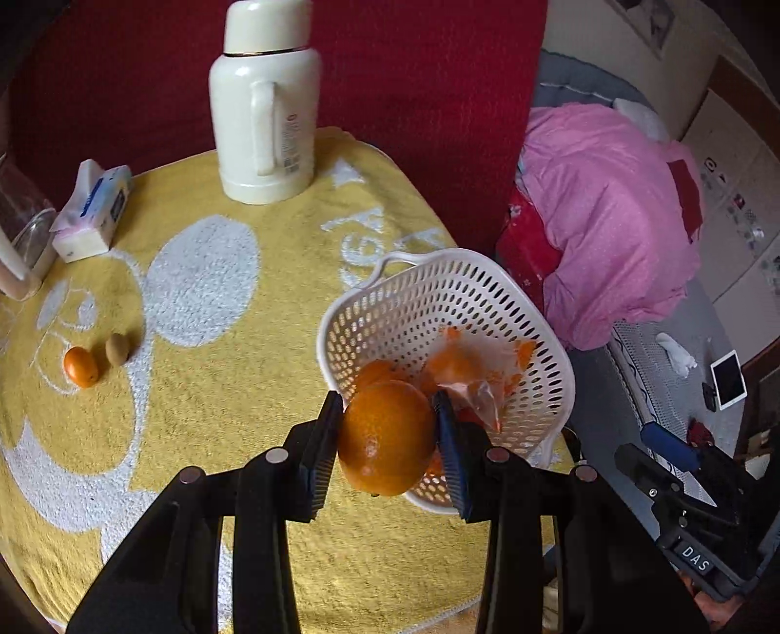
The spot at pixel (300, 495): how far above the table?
It's 15.4 centimetres up.
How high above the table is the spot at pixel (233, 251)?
Its height is 0.0 centimetres.
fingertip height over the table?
I'd estimate 10.8 centimetres.
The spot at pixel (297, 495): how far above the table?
It's 15.4 centimetres up.
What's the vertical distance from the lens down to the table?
The camera is at 23.7 centimetres.
